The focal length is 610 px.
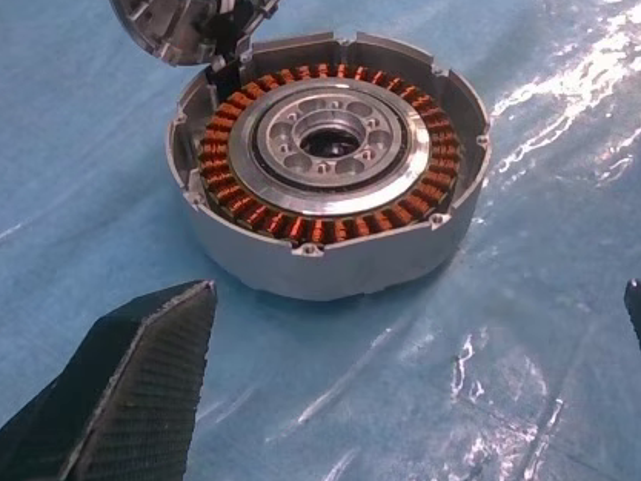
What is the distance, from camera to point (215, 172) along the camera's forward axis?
6.95 inches

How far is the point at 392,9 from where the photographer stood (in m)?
0.281

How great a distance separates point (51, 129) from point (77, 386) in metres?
0.184

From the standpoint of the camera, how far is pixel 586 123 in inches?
8.96

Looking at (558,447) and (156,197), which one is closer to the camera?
(558,447)

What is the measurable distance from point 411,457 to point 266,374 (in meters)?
0.044

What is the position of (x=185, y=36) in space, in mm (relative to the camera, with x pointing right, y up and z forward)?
(-38, 58, 174)

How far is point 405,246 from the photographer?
0.159m

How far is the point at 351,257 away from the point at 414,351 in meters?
0.035

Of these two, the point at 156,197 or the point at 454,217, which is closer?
the point at 454,217

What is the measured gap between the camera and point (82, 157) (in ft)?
0.724

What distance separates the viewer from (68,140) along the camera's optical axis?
0.742ft

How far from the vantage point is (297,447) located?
153 mm

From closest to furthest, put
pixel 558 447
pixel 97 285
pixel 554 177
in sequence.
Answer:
pixel 558 447 < pixel 97 285 < pixel 554 177

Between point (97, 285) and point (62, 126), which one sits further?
point (62, 126)

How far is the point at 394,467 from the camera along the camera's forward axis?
0.149m

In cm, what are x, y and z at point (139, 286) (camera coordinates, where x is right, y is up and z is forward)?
(-5.4, -1.4, 18.4)

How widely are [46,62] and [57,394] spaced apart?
22.5 centimetres

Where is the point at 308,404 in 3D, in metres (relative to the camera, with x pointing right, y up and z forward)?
(-0.003, -0.043, 0.159)

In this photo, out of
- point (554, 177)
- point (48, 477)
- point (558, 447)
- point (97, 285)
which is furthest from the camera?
point (554, 177)

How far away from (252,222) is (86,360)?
91 millimetres

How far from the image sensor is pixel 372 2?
0.285 metres

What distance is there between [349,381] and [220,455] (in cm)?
3.8
